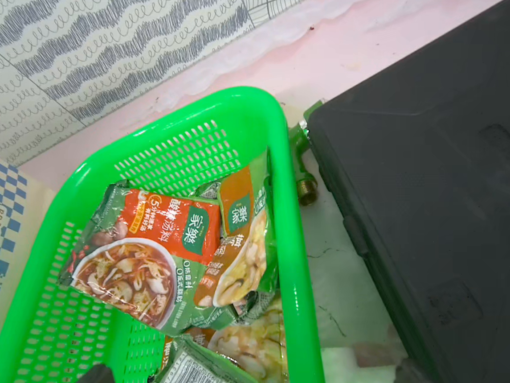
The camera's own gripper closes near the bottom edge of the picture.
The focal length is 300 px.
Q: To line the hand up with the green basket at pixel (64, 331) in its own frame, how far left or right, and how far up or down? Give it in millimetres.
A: left: 175 mm; down: 135 mm
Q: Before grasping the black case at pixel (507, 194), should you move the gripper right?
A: yes
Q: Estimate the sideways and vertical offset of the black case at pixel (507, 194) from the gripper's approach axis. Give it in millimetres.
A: right: 139 mm; up: 21 mm
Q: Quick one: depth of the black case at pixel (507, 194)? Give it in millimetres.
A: 162 mm
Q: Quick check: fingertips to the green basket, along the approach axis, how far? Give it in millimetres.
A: 137 mm
